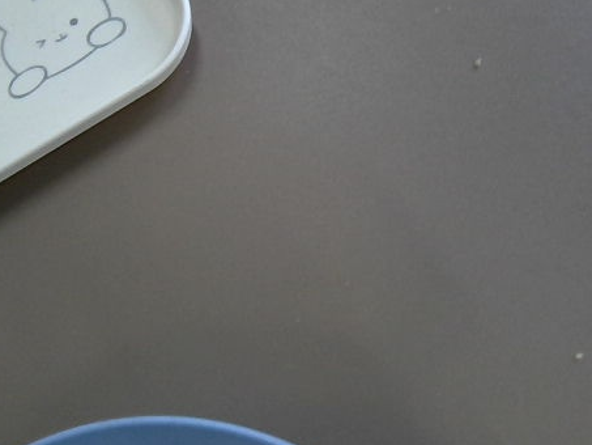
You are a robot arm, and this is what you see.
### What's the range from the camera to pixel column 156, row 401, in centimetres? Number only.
22.2

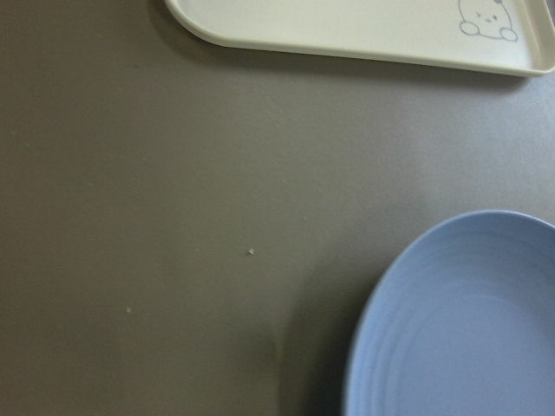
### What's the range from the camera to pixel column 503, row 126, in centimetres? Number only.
29.4

